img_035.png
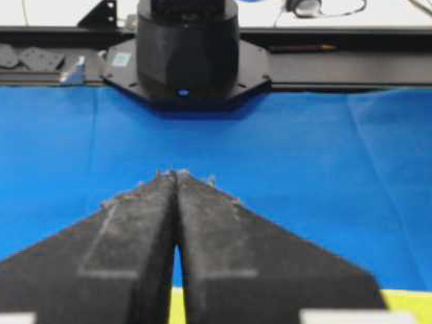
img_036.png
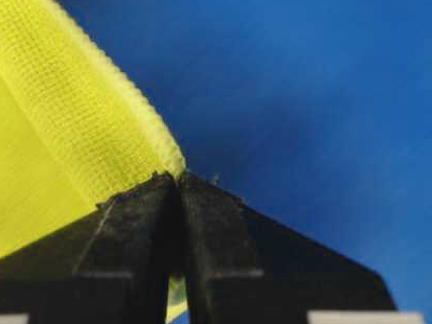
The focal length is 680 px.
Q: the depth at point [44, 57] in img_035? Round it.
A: around 36 inches
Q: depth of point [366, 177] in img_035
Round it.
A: around 27 inches
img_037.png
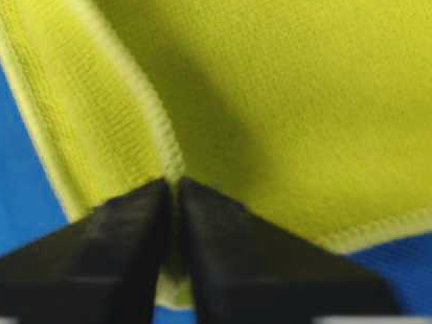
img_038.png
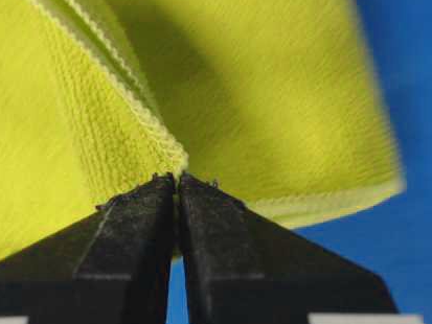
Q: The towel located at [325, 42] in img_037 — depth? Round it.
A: around 7 inches
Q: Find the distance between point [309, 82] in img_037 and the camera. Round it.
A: around 7 inches
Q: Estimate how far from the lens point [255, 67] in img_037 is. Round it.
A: around 7 inches
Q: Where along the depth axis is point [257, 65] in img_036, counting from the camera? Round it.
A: around 9 inches
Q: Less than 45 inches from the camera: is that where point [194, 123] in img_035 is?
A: yes
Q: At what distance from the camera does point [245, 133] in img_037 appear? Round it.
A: around 7 inches
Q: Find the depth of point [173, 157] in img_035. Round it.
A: around 28 inches
